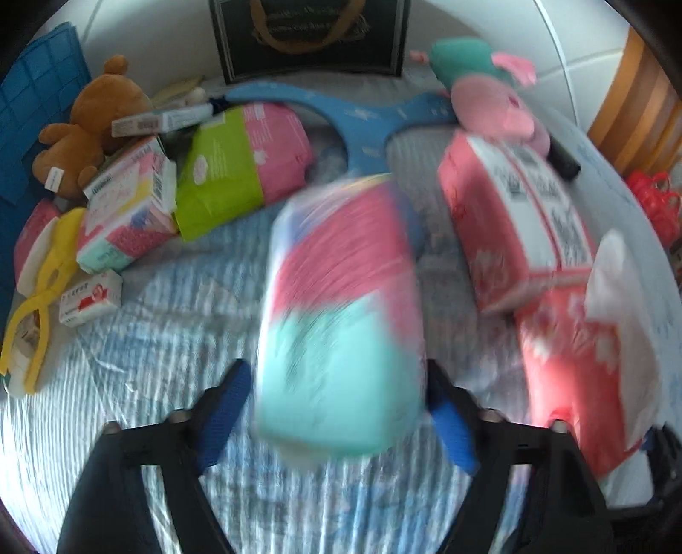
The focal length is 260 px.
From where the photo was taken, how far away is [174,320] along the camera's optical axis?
0.465 ft

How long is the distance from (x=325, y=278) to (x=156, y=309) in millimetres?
131

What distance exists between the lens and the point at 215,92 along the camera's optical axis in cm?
29.2

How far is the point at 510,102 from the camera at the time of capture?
16.6cm

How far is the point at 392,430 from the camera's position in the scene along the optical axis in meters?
0.07

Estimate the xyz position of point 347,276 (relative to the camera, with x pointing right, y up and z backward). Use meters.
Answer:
(0.004, 0.004, -0.084)

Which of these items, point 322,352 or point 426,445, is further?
point 426,445

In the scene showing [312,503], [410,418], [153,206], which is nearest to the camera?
[410,418]

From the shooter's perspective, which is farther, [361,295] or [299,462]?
[299,462]

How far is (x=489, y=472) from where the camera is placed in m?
0.05

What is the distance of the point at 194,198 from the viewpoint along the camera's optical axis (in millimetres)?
148

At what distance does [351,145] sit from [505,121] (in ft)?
0.51

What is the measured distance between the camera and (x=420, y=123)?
0.748ft

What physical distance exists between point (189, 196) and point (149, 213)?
30 mm

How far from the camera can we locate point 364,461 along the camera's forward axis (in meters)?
0.11

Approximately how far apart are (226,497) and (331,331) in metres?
0.12

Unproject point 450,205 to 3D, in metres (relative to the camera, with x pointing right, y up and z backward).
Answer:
(0.084, 0.062, -0.171)

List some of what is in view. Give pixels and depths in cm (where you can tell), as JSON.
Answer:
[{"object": "brown teddy", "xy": [85, 124]}, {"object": "blue crate", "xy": [33, 106]}, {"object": "pink-and-teal soft packet", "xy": [341, 341], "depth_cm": 7.9}, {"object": "blue hanger", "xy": [366, 124]}, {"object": "green-pink packet", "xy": [239, 170], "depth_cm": 15.4}, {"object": "black gift bag", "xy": [310, 38]}]
